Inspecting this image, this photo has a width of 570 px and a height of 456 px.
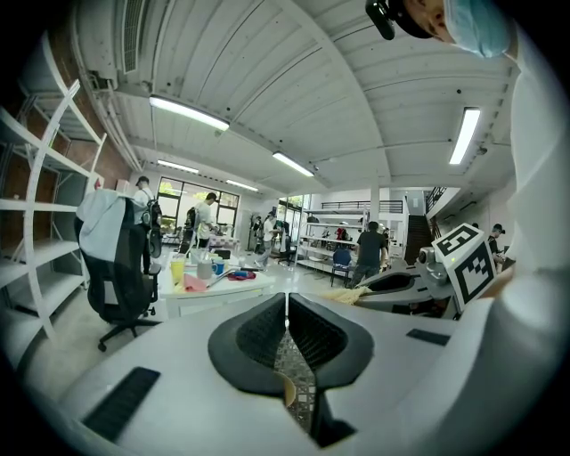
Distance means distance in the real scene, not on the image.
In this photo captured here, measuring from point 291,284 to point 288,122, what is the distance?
314.0cm

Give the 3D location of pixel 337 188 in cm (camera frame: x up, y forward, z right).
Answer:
(126.6, 404.0, 163.6)

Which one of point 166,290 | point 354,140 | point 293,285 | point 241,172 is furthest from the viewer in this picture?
point 241,172

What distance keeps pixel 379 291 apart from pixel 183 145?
4206mm

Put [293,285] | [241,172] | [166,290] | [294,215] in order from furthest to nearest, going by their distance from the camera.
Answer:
1. [294,215]
2. [241,172]
3. [293,285]
4. [166,290]

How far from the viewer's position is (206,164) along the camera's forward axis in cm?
327.3

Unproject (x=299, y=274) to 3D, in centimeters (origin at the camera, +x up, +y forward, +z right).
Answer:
(-124.6, 344.8, 37.0)

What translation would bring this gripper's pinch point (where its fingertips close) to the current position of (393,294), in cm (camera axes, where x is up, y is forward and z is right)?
(-3.3, 2.7, 13.1)

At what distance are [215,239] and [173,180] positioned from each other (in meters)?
3.758

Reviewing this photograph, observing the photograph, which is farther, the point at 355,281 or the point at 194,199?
the point at 194,199

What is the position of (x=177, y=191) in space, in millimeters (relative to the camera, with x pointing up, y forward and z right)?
(1333, 4094, -3985)

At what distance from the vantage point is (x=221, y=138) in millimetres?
2417

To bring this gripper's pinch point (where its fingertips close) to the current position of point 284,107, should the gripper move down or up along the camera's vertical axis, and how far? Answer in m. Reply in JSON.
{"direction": "up", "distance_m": 1.863}

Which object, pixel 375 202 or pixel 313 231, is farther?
pixel 313 231

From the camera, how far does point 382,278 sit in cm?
17.5

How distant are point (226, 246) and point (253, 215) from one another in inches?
118.89

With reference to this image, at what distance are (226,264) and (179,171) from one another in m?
5.234

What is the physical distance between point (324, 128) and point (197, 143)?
2.865 m

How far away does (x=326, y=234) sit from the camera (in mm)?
4106

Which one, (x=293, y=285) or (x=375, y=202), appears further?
(x=375, y=202)

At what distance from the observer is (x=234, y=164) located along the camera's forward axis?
3622 millimetres

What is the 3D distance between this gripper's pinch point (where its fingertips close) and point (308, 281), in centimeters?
316.7

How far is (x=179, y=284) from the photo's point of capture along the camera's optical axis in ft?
1.633

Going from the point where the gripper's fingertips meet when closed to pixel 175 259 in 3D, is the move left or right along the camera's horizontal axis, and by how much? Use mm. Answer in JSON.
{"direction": "left", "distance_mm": 555}

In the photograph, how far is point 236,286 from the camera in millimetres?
658

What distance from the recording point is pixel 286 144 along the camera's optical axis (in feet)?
8.467

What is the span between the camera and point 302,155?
2.906 meters
